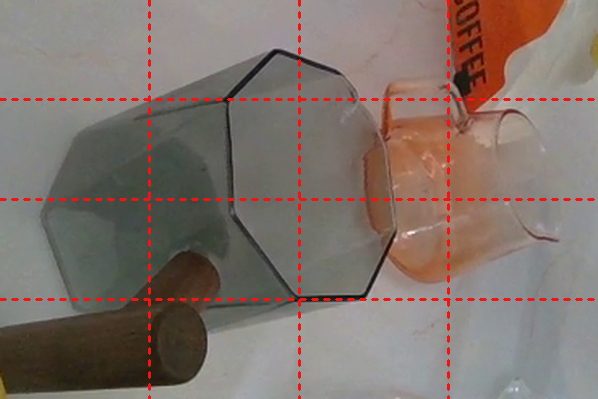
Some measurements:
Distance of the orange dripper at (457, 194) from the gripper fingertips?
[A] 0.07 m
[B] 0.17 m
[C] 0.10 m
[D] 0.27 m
D

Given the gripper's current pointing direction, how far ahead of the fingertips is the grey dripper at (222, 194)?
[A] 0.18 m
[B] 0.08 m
B

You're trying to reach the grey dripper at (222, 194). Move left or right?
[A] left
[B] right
A

